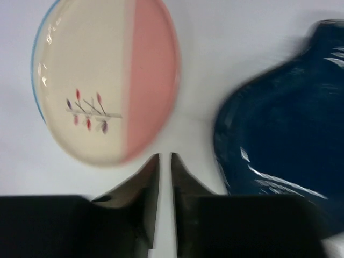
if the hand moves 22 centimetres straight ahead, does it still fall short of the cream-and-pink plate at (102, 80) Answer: no
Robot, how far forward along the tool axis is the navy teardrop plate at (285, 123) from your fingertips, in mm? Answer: 45 millimetres
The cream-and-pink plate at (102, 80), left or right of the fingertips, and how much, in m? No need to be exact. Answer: left 0.08 metres
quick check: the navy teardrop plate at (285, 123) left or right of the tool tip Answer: right
